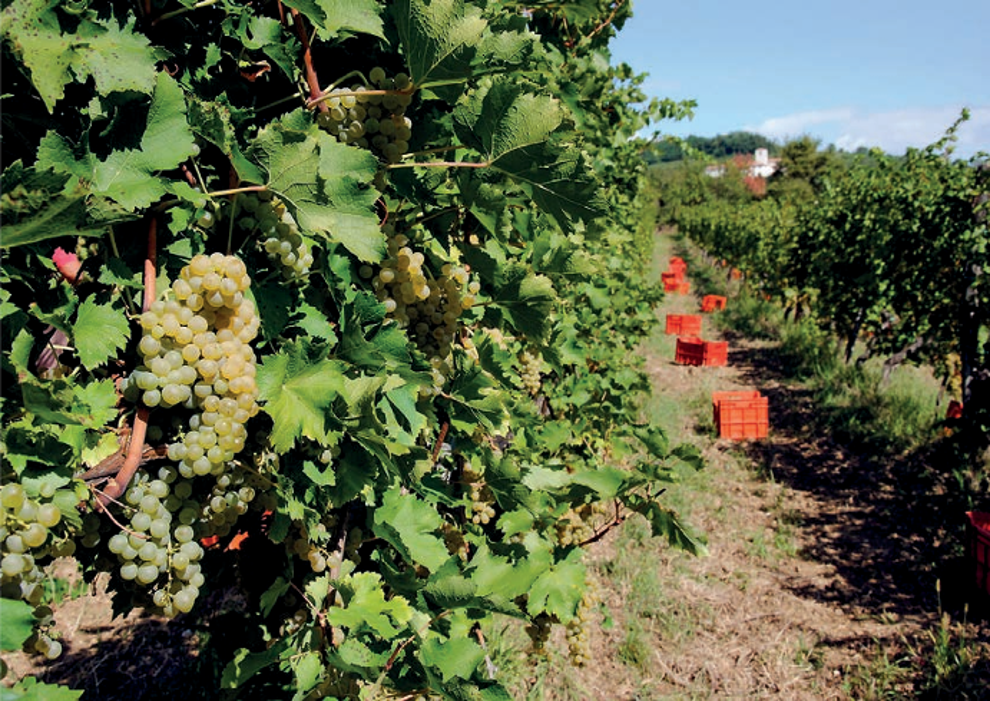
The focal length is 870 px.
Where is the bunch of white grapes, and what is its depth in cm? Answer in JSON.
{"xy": [209, 435], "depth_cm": 58.1}
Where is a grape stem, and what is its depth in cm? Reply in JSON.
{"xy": [142, 412], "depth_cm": 57.5}
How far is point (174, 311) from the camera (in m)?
0.578
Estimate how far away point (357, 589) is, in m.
0.728
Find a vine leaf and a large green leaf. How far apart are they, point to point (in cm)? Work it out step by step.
Vine leaf: pixel (132, 162), depth ~ 57.8 cm
Large green leaf: pixel (529, 148), depth ~ 64.9 cm
Difference in the image plane ~ 26.7 cm
Depth difference = 64.9 - 57.8 = 7.1 cm
Distance = sqrt(difference in the image plane**2 + depth difference**2) = sqrt(26.7**2 + 7.1**2) = 27.6 cm
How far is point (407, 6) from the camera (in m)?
0.596
